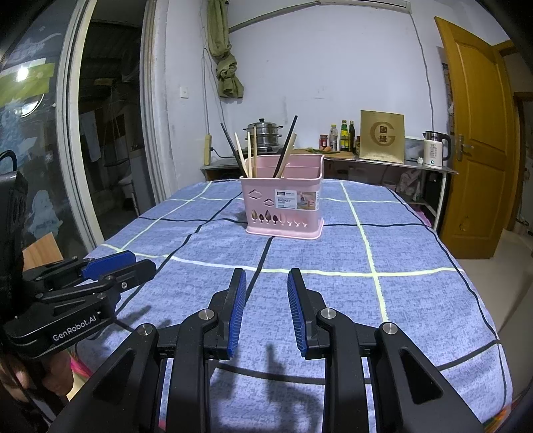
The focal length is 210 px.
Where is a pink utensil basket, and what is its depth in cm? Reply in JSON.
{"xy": [283, 206], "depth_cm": 35.8}
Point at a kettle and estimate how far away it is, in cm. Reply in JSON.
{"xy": [433, 148], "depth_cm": 88.4}
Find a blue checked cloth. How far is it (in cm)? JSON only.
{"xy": [376, 265], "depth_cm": 26.9}
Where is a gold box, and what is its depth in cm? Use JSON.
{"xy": [382, 130], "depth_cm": 98.7}
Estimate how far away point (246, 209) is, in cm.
39.4
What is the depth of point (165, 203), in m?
0.640
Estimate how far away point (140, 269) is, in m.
0.141
